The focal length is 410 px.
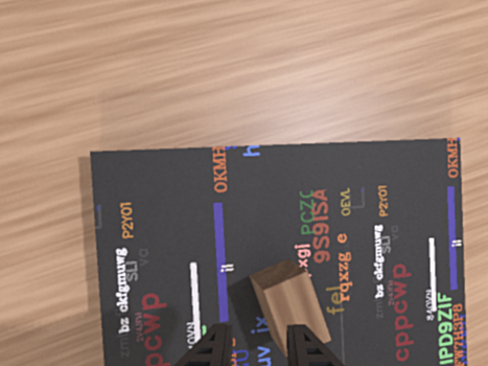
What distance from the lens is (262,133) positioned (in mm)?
252

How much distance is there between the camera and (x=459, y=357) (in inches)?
10.41

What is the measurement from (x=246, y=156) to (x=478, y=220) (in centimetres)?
17.8

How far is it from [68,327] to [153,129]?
0.393ft

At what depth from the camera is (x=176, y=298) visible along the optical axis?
225 millimetres

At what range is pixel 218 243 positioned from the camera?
9.04 inches

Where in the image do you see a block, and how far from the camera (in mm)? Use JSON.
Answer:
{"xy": [289, 301], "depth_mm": 206}

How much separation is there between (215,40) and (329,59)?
0.073 m

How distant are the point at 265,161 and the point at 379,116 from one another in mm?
90

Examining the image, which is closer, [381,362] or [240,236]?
[240,236]

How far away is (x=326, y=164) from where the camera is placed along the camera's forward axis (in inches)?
9.53

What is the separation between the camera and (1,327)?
0.224 m

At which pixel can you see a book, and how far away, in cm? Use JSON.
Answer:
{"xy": [265, 217], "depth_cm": 23.5}

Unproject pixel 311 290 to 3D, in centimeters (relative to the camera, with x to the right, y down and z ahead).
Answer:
(3.5, 5.4, 20.8)

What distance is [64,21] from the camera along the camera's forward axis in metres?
0.227

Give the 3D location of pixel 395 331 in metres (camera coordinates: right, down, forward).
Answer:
(0.095, 0.092, 0.254)

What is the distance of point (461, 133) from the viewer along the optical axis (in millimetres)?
281
